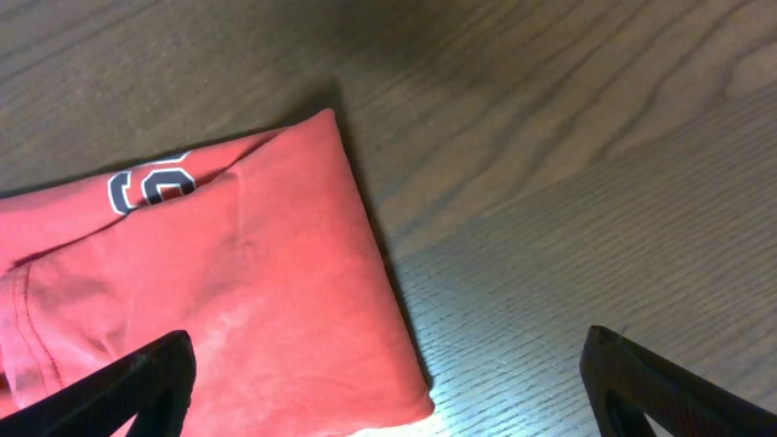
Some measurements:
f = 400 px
* **the fabric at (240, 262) offset from the fingertips along pointing direction:** 98 millimeters.
* **the fabric left or right of hand:** Left.
